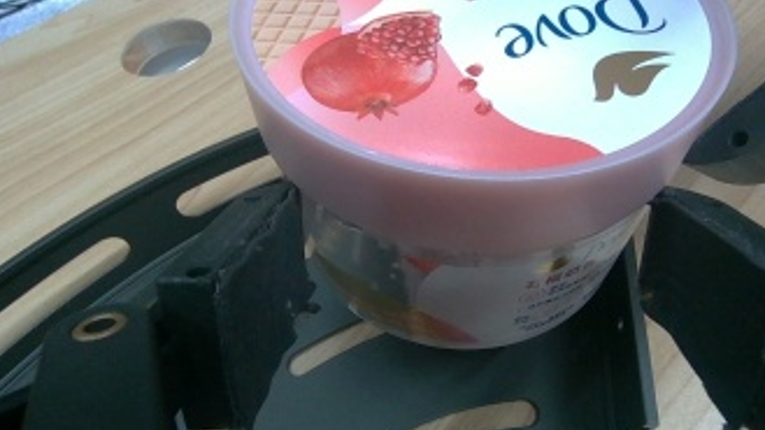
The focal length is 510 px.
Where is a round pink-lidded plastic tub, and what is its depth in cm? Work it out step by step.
Pixel: (487, 63)
Edges: (263, 134), (696, 134)
Size in the image = 696 - 263 = 433 px
Real size ~ 6.6 cm
Distance from the camera = focal length * real size / size in the image = 510 * 6.6 / 433 = 7.8 cm
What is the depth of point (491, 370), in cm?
16.3
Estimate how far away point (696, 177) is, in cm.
20.4
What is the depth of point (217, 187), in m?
0.201
